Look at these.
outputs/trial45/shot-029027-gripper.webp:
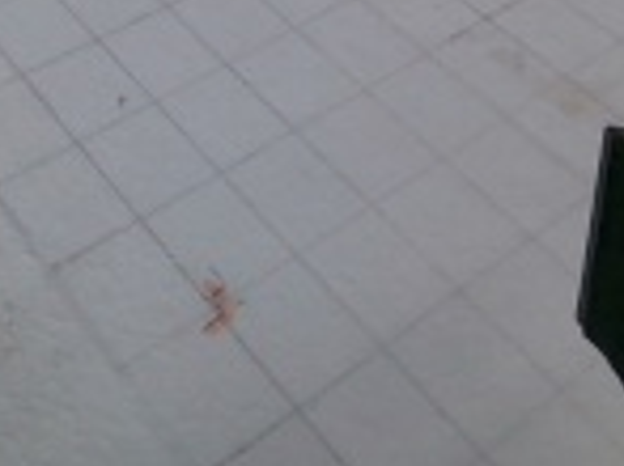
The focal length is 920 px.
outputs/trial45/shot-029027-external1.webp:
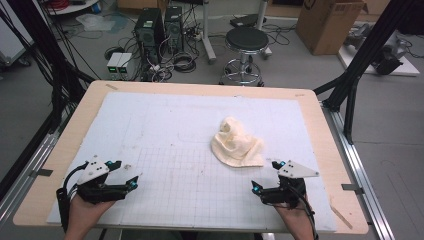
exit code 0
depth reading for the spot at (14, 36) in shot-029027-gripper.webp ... 20.3 cm
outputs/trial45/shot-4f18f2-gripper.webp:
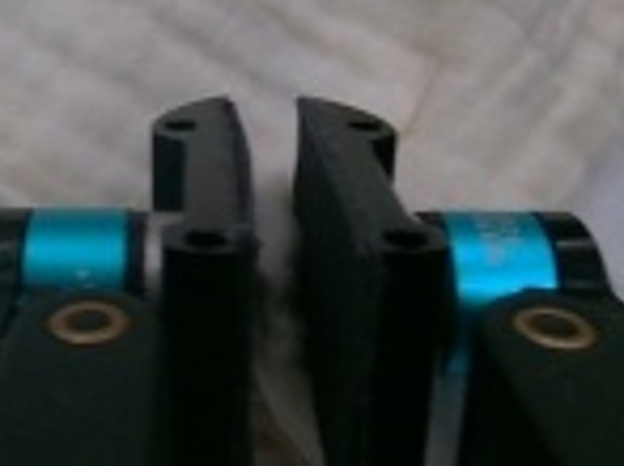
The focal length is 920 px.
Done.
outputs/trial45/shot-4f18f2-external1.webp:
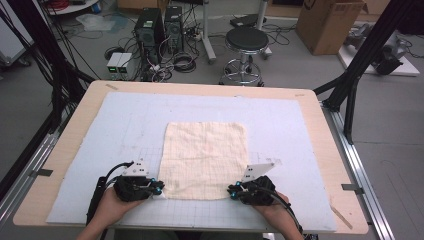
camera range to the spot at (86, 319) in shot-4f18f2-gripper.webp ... 7.0 cm
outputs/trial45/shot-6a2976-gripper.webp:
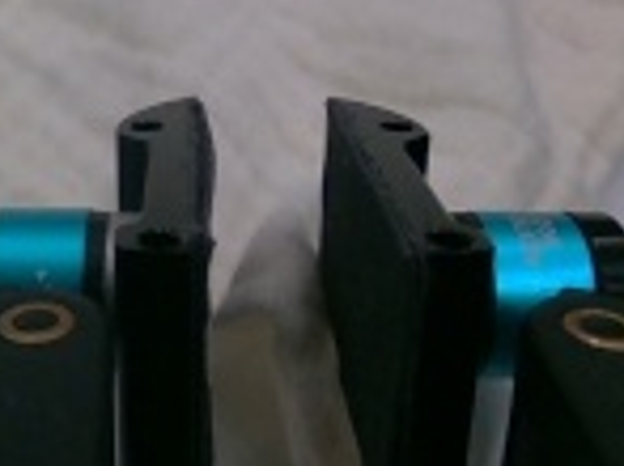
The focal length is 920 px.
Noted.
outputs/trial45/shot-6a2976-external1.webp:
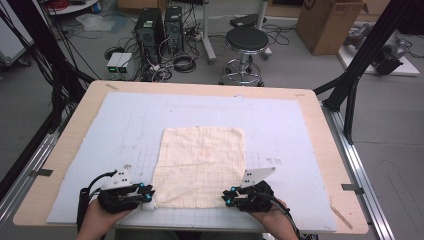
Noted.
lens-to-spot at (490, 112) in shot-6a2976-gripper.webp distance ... 16.2 cm
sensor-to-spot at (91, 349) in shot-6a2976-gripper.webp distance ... 6.6 cm
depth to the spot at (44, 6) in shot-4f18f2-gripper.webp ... 12.2 cm
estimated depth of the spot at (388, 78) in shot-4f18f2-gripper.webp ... 13.3 cm
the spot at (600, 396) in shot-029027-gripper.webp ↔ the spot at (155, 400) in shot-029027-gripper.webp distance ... 7.7 cm
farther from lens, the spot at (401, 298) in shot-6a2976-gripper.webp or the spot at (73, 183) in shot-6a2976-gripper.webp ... the spot at (73, 183) in shot-6a2976-gripper.webp
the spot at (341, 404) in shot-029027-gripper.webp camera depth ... 16.4 cm
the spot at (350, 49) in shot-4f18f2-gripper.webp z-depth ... 13.3 cm
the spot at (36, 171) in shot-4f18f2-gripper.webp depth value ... 11.4 cm
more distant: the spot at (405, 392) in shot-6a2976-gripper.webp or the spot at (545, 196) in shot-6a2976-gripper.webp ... the spot at (545, 196) in shot-6a2976-gripper.webp
